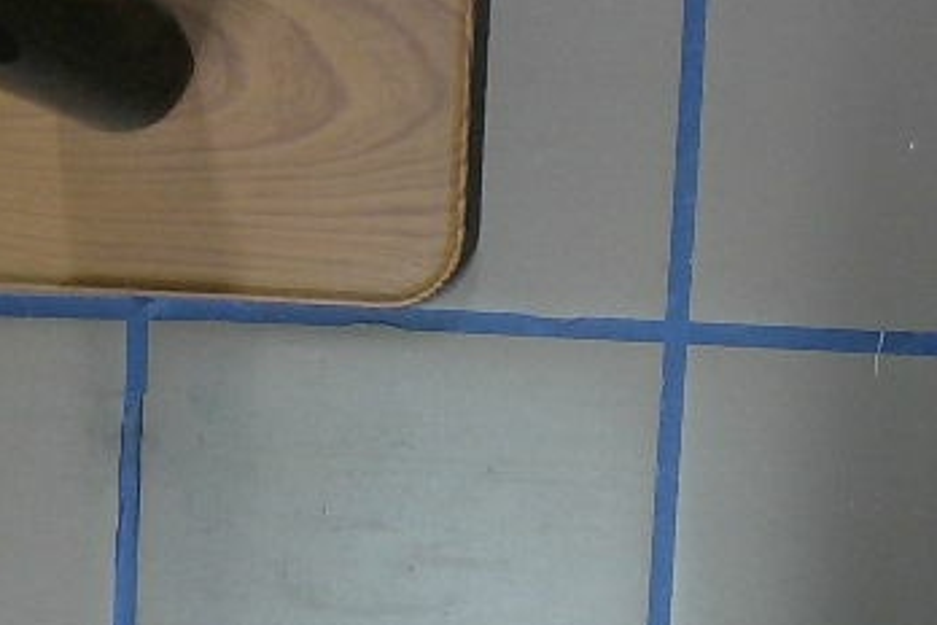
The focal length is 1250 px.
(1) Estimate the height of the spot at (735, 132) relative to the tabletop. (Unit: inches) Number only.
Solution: 0
